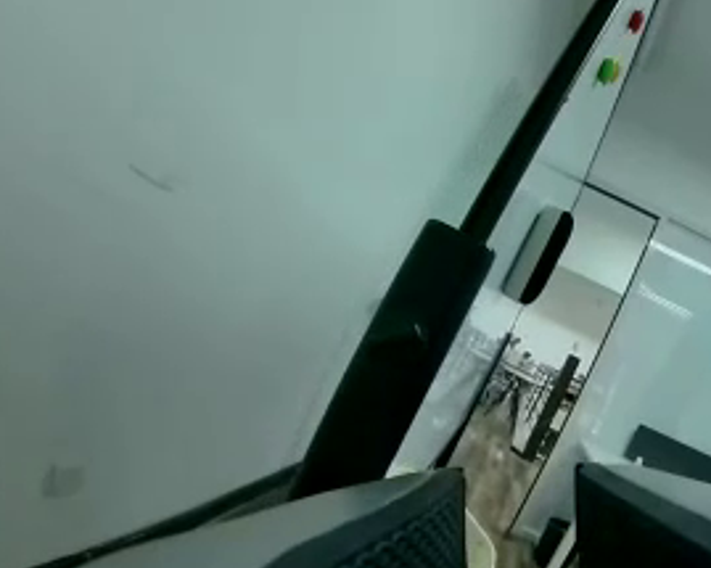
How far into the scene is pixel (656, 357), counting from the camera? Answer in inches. About 77.1 inches.
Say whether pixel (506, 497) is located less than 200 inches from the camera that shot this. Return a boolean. True
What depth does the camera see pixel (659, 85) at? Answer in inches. About 85.2 inches.
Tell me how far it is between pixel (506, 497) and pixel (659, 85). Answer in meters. About 3.378 meters.
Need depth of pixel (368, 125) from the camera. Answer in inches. About 51.1 inches.
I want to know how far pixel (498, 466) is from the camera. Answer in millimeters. About 3123 millimeters.
